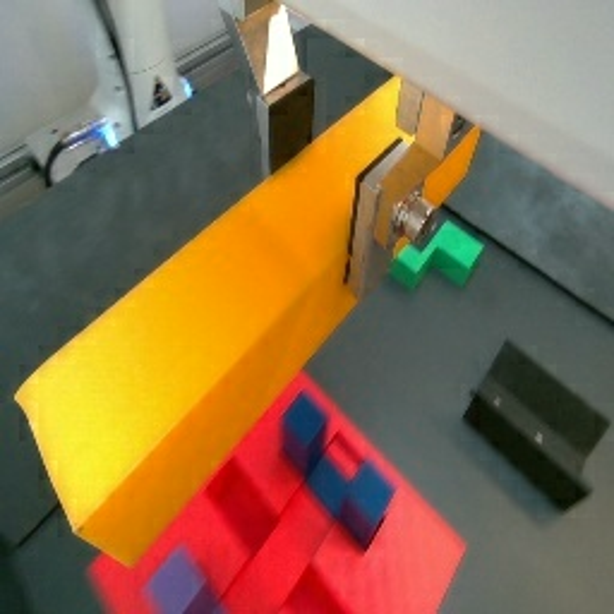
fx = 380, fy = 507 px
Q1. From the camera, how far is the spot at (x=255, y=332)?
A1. Approx. 12.2 centimeters.

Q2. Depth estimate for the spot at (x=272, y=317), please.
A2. Approx. 12.5 centimeters.

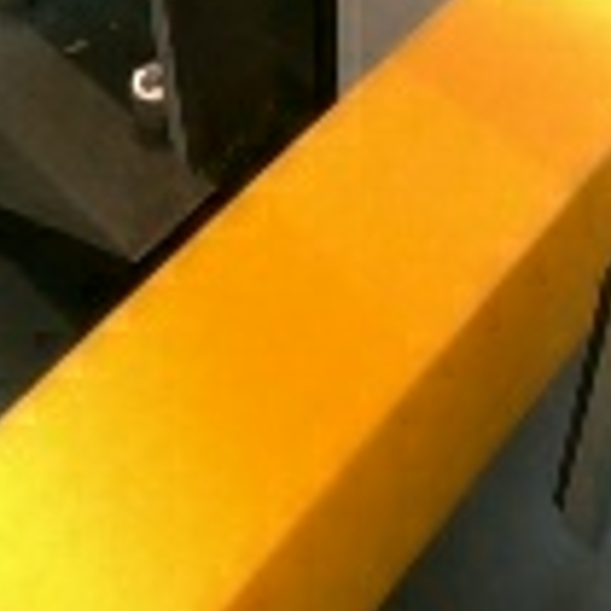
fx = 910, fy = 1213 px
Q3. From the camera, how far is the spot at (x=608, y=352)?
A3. Approx. 11.0 centimeters.

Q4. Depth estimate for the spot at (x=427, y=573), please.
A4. Approx. 14.4 centimeters.

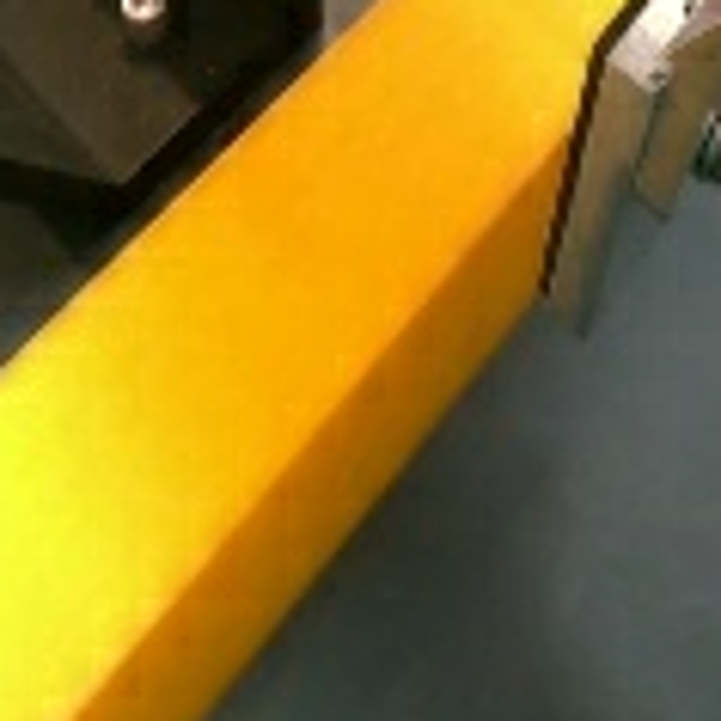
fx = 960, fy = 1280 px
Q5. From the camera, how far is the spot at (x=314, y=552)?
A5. Approx. 15.3 centimeters.

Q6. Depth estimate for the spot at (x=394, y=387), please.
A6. Approx. 14.5 centimeters.

